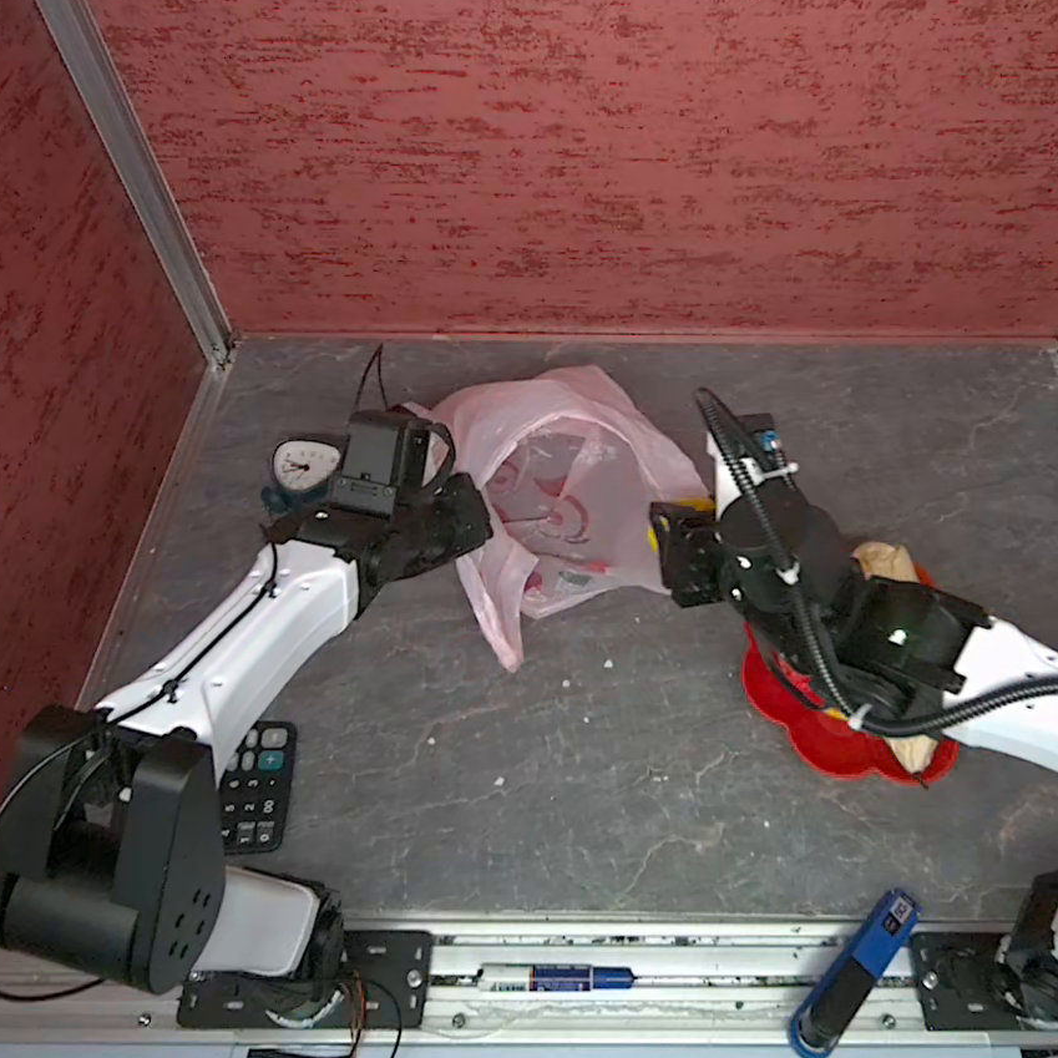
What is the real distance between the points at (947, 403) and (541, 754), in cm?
68.7
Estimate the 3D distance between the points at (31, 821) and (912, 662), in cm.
46.6
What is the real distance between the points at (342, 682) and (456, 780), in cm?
16.2
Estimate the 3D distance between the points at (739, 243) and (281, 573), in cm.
75.0
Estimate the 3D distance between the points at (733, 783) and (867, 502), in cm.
38.1
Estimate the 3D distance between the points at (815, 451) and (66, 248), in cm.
87.2
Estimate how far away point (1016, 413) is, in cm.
117.0
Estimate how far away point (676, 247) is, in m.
1.145
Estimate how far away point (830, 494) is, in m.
1.089
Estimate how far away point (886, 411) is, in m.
1.175
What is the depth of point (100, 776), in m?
0.470
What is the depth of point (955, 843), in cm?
83.6
